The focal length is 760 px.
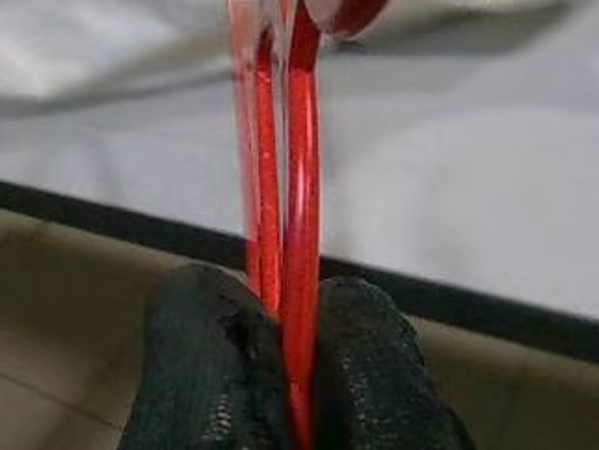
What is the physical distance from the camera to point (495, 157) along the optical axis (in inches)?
9.38

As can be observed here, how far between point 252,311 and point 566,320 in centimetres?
13.7

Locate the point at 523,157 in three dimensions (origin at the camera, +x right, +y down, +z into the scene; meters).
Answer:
(0.068, -0.020, 0.236)

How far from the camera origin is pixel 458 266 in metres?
0.21

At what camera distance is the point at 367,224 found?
0.730 feet

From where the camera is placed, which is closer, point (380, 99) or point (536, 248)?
point (536, 248)

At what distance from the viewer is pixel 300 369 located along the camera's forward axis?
0.07 m

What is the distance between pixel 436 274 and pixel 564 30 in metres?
0.13

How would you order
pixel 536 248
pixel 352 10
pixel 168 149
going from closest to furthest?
pixel 352 10 → pixel 536 248 → pixel 168 149

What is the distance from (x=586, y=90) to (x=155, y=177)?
0.15 m

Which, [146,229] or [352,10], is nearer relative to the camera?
[352,10]

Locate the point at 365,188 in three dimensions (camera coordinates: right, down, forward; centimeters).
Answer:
(2.0, -1.1, 23.4)

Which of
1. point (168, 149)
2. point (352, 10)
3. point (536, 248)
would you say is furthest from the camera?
point (168, 149)

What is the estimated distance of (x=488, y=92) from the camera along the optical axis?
264mm

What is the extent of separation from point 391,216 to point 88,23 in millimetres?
137

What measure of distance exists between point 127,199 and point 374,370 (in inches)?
7.29

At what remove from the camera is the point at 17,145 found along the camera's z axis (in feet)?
0.91

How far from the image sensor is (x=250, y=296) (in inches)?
3.06

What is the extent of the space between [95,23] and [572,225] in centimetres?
17.8

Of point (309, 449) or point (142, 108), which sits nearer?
point (309, 449)

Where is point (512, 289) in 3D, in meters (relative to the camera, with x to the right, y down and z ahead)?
(0.054, 0.017, 0.197)

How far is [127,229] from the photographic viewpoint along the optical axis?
0.24 m

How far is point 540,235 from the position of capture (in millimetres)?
211
